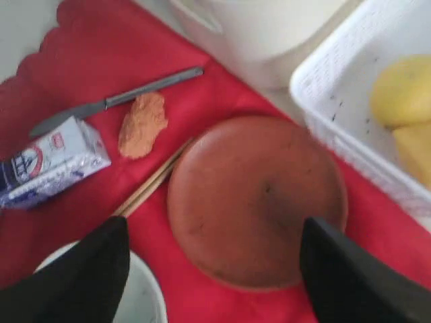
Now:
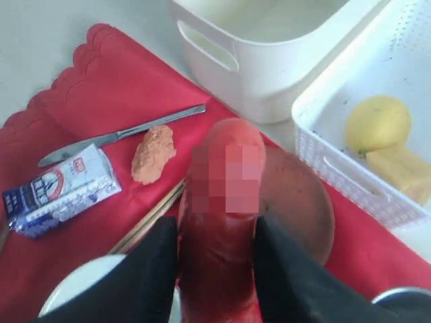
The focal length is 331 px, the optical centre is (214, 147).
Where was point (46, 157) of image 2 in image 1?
[36, 127]
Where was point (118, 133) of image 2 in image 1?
[108, 101]
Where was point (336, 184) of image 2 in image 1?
[354, 164]
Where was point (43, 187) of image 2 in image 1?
[23, 164]
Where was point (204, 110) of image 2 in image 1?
[201, 73]
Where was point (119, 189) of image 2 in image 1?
[108, 163]
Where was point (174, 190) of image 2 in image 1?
[164, 166]
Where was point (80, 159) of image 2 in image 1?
[58, 134]
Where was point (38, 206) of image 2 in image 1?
[20, 183]
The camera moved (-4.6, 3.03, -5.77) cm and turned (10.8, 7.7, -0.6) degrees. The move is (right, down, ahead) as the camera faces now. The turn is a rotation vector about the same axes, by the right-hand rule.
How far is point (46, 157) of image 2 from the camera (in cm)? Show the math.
In image 1: (36, 127)
Lens distortion: small
Corrected for the turn = (36, 127) rotated by (-10.8, -7.7, 0.6) degrees = (-28, 188)
Shift in x = -28 - 46 = -74 px
Pixels from centre = -28 - 214 = -242 px
Depth = (focal length × move right - pixels from centre × move ahead) / shift = (331 × (-4.6) - (-242) × (-5.77)) / (-74) = (-1522.6 - 1396.34) / (-74) = -2918.94 / (-74) = 39.4 cm
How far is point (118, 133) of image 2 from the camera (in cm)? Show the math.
In image 1: (108, 101)
Lens distortion: small
Corrected for the turn = (108, 101) rotated by (-10.8, -7.7, 0.6) degrees = (58, 162)
Shift in x = 58 - 118 = -60 px
Pixels from centre = 58 - 214 = -156 px
Depth = (focal length × move right - pixels from centre × move ahead) / shift = (331 × (-4.6) - (-156) × (-5.77)) / (-60) = (-1522.6 - 900.12) / (-60) = -2422.72 / (-60) = 40.4 cm
